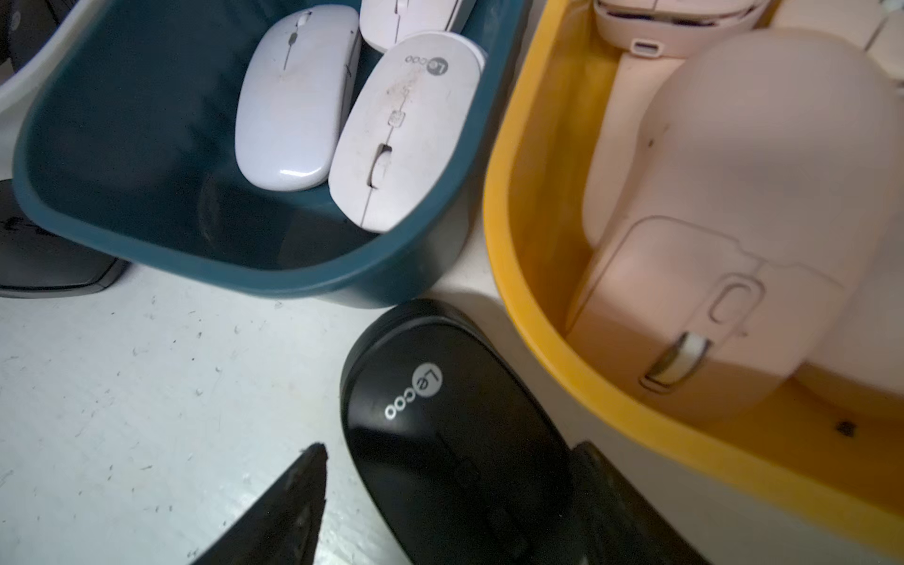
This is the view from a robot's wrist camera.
For alignment with the deep-teal plastic tub at x=127, y=177, how should the TCP move sideways and vertically in the tool frame in meters?

left 0.139 m; up 0.064 m

What's the range from the camera to the deep-teal plastic tub at x=127, y=177 in meters?

about 0.135 m

